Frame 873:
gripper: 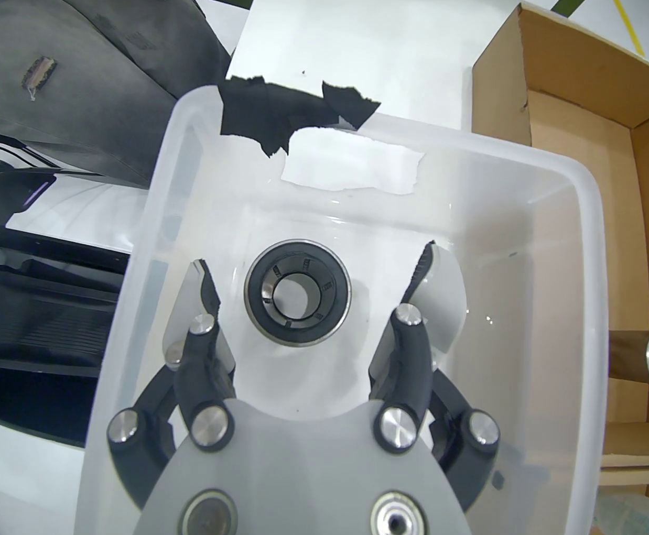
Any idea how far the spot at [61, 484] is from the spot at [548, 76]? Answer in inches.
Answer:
33.1 inches
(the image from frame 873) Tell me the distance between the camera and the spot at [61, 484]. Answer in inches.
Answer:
13.6 inches
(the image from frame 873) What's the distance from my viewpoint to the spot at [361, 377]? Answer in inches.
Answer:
7.3 inches
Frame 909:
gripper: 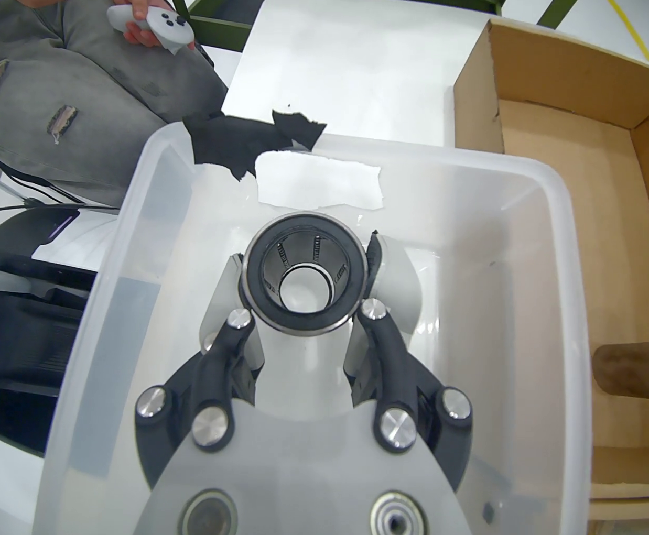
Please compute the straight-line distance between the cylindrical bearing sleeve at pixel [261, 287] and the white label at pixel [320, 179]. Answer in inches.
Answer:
2.8 inches
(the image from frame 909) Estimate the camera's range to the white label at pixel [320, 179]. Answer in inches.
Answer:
5.4 inches
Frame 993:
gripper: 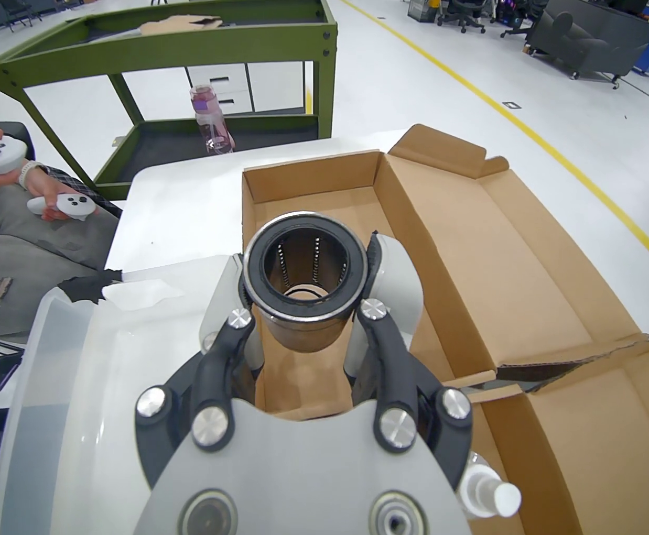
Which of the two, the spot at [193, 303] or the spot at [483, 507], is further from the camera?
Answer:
the spot at [193, 303]
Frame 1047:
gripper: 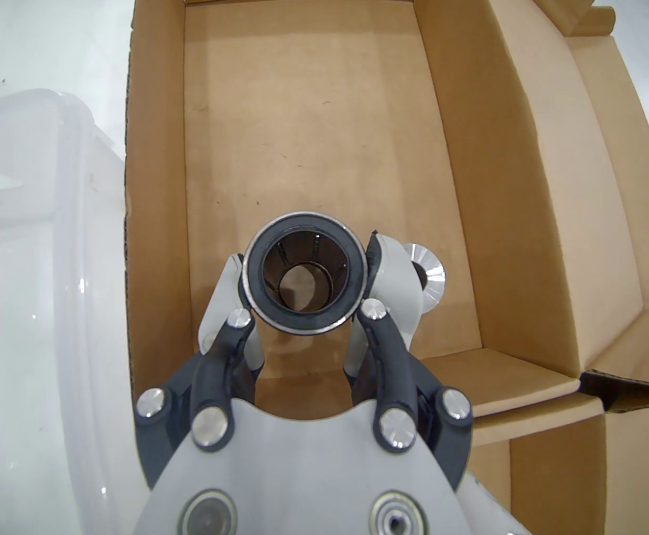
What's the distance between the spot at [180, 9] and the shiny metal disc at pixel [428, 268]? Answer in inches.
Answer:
10.7 inches
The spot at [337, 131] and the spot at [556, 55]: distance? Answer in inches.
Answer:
8.2 inches
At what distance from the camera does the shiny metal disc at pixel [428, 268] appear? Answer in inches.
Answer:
5.3 inches
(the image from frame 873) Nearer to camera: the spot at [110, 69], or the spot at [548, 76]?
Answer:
the spot at [548, 76]
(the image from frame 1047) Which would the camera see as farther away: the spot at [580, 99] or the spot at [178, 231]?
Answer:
the spot at [580, 99]
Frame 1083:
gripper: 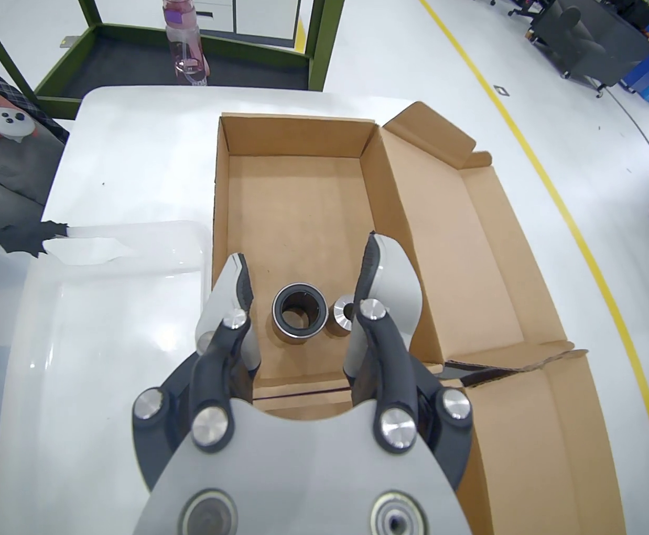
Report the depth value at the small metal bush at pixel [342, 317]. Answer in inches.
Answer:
10.1 inches
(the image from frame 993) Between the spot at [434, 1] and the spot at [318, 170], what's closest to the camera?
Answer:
the spot at [318, 170]
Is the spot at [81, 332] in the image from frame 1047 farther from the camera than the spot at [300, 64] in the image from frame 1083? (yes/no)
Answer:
no
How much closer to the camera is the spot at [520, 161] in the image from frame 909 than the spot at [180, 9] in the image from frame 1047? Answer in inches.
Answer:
2.4 inches
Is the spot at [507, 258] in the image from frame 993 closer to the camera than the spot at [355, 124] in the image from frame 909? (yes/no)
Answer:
no
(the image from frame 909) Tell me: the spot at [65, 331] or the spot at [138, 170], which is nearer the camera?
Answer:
the spot at [138, 170]
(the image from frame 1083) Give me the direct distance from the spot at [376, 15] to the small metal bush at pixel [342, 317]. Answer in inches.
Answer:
105.9 inches
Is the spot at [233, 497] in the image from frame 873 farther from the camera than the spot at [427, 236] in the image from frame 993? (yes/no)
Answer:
no
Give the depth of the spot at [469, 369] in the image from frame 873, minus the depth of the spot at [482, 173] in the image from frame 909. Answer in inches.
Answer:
2.2 inches
